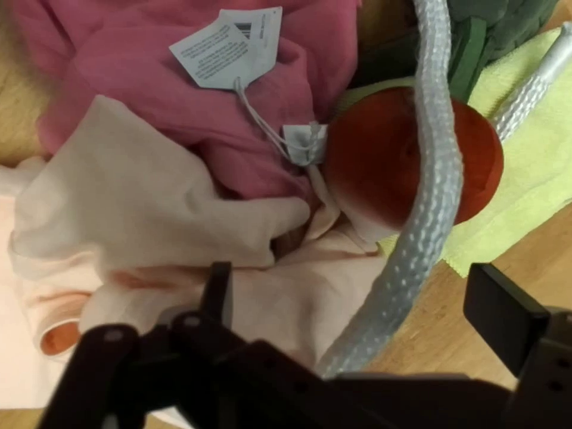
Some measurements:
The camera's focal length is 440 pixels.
<question>Which is more close to camera, the pink cloth seen at (148, 78) or the surface at (423, 330)?
A. the surface at (423, 330)
B. the pink cloth seen at (148, 78)</question>
<answer>B</answer>
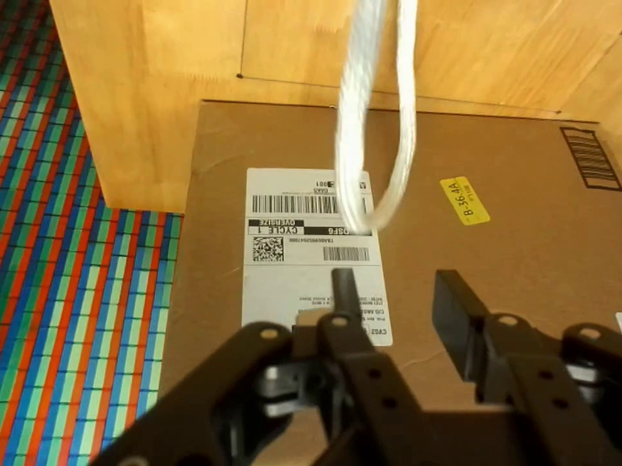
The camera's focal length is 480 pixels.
<question>Which is more close to camera, the surface at (545, 92) or the surface at (11, 124)?
A. the surface at (11, 124)
B. the surface at (545, 92)</question>
<answer>B</answer>
